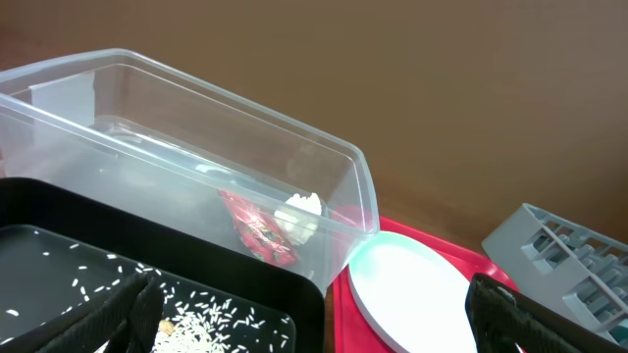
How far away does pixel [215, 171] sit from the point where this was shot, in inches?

16.4 in

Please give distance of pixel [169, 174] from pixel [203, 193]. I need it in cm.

2.9 cm

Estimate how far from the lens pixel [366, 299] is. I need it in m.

0.331 m

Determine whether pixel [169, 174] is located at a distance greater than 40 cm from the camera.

nope

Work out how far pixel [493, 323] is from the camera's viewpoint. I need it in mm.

81 mm

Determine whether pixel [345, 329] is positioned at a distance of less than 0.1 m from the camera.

nope

